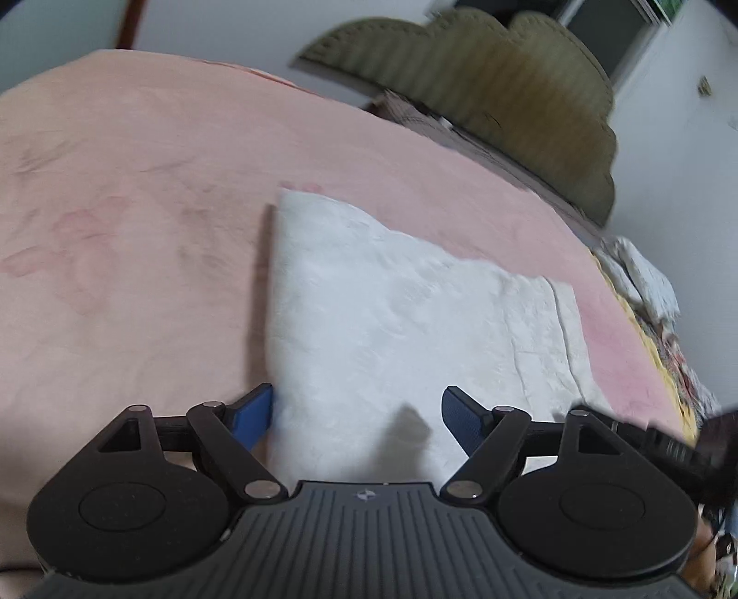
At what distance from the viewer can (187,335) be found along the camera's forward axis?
0.156 m

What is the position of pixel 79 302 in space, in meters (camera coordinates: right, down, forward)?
(-0.146, -0.005, 0.130)

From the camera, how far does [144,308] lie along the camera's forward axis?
0.495ft

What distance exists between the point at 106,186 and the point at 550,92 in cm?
181.1

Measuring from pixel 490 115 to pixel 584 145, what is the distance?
25.94 inches

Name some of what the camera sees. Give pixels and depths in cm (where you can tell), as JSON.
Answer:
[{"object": "olive padded headboard", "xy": [485, 79], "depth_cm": 121.5}, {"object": "white pants", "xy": [397, 314]}, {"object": "pink bedspread", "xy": [116, 240], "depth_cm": 16.3}]

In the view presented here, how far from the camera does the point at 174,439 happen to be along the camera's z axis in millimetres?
85

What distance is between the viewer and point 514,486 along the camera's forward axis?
0.199ft

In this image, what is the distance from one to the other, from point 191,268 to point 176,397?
0.081 meters

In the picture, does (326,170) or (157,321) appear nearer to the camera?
(157,321)

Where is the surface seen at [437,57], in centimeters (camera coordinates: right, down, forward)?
(28.9, -105.4, 113.3)

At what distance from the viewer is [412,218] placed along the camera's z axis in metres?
0.365

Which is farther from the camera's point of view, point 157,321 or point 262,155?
point 262,155

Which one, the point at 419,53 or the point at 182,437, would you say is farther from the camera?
the point at 419,53

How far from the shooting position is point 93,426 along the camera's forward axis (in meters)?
0.104

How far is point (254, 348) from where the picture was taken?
17.2cm

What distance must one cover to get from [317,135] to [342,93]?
3.504 ft

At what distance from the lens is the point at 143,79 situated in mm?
306
